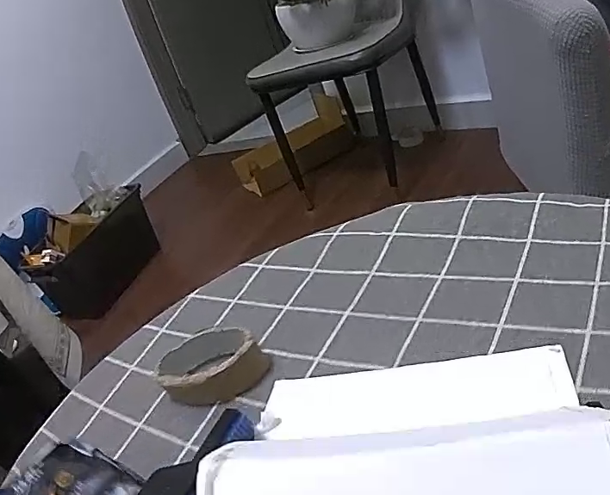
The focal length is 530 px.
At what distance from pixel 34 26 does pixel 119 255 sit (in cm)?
105.2

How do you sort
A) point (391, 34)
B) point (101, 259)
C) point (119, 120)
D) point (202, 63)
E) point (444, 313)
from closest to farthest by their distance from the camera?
point (444, 313) → point (391, 34) → point (101, 259) → point (119, 120) → point (202, 63)

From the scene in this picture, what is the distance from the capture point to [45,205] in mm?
1916

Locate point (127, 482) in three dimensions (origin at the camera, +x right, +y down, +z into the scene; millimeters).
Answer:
(-70, 85, 177)

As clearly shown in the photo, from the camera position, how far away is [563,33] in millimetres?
619

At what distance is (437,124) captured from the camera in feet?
5.284

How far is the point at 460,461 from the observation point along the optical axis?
0.077 metres

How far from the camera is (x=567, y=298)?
8.69 inches

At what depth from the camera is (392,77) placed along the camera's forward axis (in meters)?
1.665

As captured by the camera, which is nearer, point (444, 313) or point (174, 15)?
point (444, 313)

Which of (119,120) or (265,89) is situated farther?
(119,120)

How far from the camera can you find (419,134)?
5.521 ft

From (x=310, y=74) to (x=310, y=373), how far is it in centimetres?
113.9

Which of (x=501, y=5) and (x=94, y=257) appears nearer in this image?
(x=501, y=5)

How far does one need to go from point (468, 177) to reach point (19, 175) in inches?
63.53

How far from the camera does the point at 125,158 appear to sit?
2220mm

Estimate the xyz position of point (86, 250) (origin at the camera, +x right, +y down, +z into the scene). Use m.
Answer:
(-0.656, 0.002, 1.485)

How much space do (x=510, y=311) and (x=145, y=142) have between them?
7.520ft

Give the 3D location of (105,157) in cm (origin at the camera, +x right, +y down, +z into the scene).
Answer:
(-86.7, -38.1, 214.2)

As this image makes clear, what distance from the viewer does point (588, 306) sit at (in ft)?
0.693

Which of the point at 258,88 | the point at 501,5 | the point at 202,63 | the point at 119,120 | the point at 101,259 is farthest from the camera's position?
the point at 202,63

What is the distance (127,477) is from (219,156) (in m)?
2.245

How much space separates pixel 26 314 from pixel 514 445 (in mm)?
737
